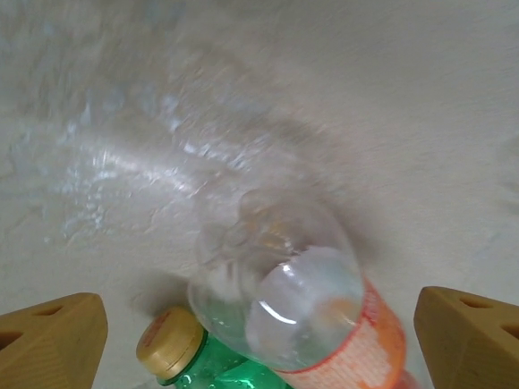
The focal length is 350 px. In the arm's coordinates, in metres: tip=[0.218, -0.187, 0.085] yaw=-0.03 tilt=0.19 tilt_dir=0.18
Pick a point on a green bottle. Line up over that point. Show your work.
Green bottle: pixel (196, 367)
Where the gripper would land: (228, 192)
Error right in the picture ≈ -0.020 m
Error up in the picture ≈ -0.077 m
Picture right, in the arm's axes = (cos(yaw), sin(yaw)) = (cos(-0.03), sin(-0.03)) = (1.000, -0.030)
Picture up, in the arm's axes = (-sin(yaw), cos(yaw)) = (0.030, 1.000)
Move = error right * picture right + error up * picture up = -0.020 * (1.000, -0.030) + (-0.077) * (0.030, 1.000) = (-0.022, -0.076) m
Goal = tip + move = (0.218, -0.187) + (-0.022, -0.076) = (0.196, -0.263) m
Distance to move = sqrt((-0.022)^2 + (-0.076)^2) = 0.079 m
Lined up before the move (within 0.02 m)? 0.079 >= 0.02, so no
